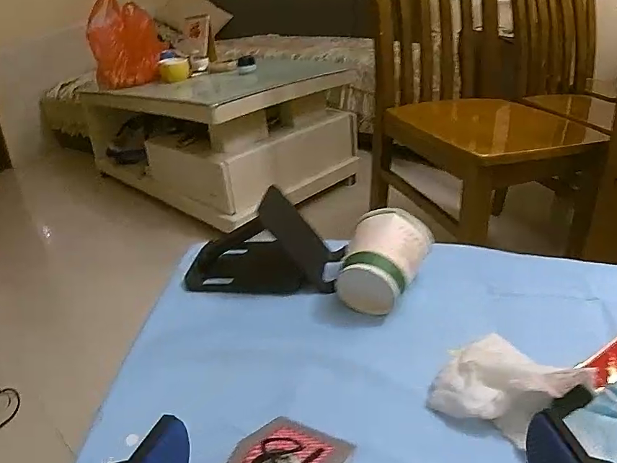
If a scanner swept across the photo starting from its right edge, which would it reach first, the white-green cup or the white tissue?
the white tissue
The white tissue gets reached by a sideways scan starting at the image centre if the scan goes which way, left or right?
right
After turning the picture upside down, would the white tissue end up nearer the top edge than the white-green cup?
yes
